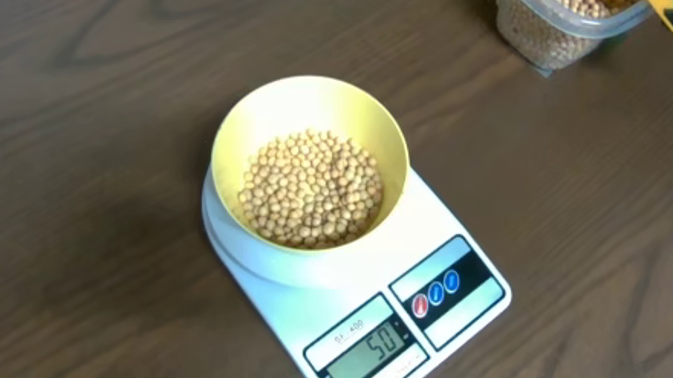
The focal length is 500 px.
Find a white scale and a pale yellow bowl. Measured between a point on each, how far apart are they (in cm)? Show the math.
White scale: pixel (370, 309), depth ≈ 33.6 cm
Pale yellow bowl: pixel (295, 103), depth ≈ 33.2 cm
Gap in the image plane ≈ 14.7 cm
Depth gap = 33.6 - 33.2 = 0.4 cm
Distance = √(gap in the image plane² + depth gap²) = √(14.7² + 0.4²) = 14.7 cm
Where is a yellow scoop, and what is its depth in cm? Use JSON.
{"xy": [670, 11], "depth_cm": 36.2}
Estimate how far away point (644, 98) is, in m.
0.439
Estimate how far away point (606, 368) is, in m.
0.353
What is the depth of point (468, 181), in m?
0.398
